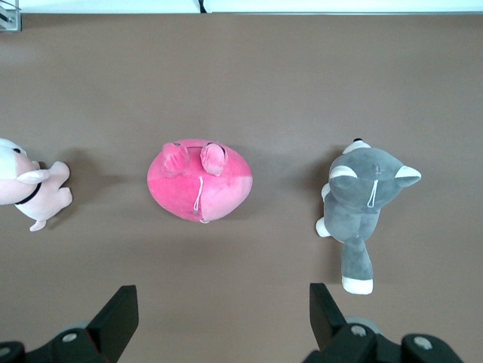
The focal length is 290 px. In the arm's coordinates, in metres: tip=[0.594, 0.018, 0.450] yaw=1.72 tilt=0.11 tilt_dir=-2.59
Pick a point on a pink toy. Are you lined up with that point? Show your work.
Pink toy: pixel (200, 179)
Spot straight below the gripper: (245, 208)
Error right in the picture ≈ -0.069 m
Error up in the picture ≈ 0.061 m
Picture right, in the arm's axes = (cos(yaw), sin(yaw)) = (cos(1.72), sin(1.72)) = (-0.149, 0.989)
Picture up, in the arm's axes = (-sin(yaw), cos(yaw)) = (-0.989, -0.149)
Move = error right · picture right + error up · picture up = -0.069 · (-0.149, 0.989) + 0.061 · (-0.989, -0.149) = (-0.050, -0.077) m
New position = tip + move = (0.594, 0.018) + (-0.050, -0.077) = (0.544, -0.059) m
Length of the move = √((-0.050)² + (-0.077)²) = 0.092 m
Lined up (within 0.02 m)? 0.092 ≥ 0.02, so no
